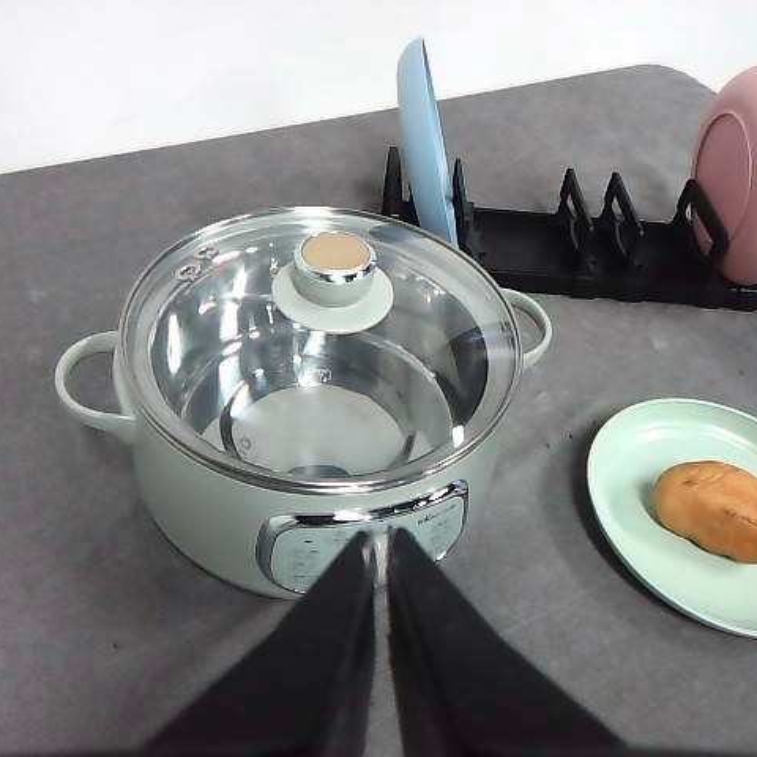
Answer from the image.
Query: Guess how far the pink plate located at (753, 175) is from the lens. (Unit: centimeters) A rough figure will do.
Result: 61
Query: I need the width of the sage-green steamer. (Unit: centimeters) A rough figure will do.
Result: 25
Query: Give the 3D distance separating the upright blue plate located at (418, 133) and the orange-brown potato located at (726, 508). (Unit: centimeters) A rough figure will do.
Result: 36
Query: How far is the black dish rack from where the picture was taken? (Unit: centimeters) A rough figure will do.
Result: 71
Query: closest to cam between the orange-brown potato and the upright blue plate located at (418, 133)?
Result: orange-brown potato
